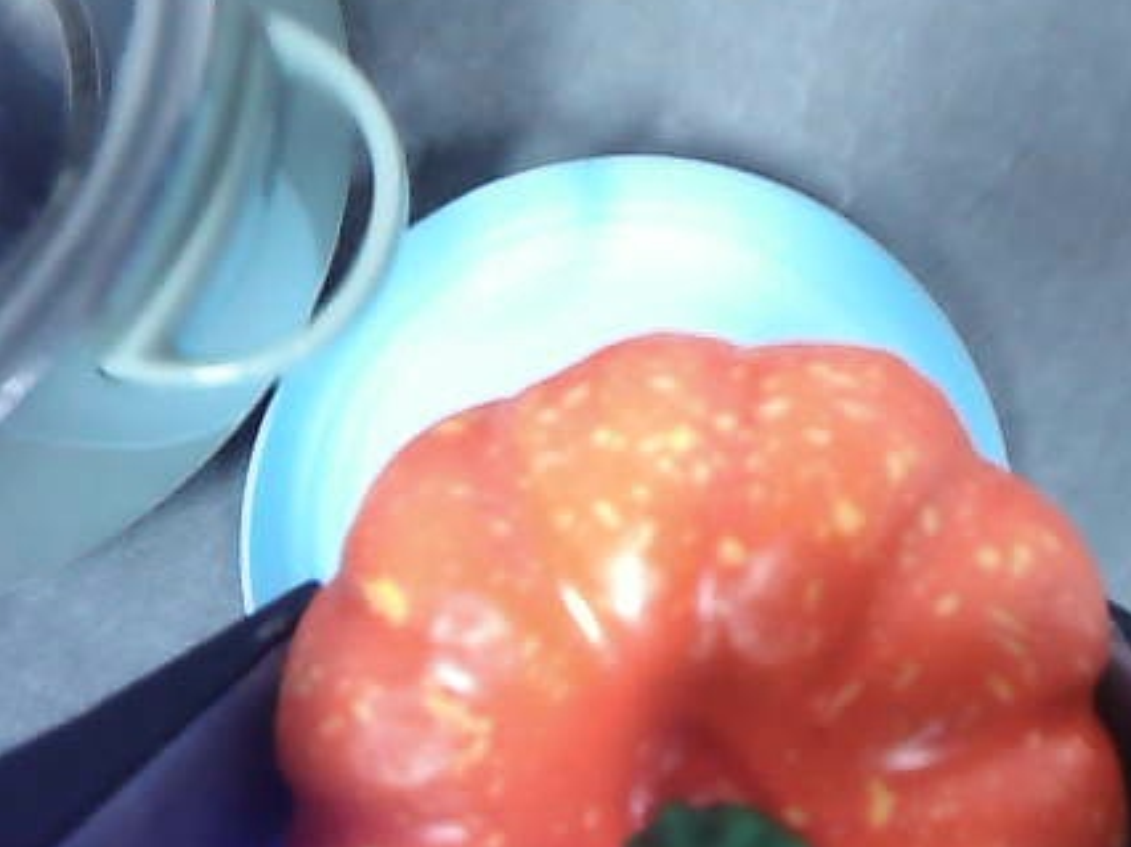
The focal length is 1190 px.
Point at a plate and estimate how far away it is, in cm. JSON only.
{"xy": [593, 272], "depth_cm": 33.7}
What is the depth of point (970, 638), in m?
0.096
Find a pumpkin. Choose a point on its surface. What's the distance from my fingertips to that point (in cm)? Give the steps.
Where the fingertips would meet: at (694, 614), depth ≈ 13.4 cm
Pumpkin: at (702, 665), depth ≈ 9.2 cm
Forward = object depth - fingertip depth = 9.2 - 13.4 = -4.2 cm
Right of the fingertips ≈ 0.1 cm
Down from the fingertips ≈ -0.4 cm
Distance = √(forward² + right² + down²) = √((-4.2)² + 0.1² + (-0.4)²) = 4.2 cm
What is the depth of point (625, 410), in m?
0.100
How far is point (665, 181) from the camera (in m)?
0.324
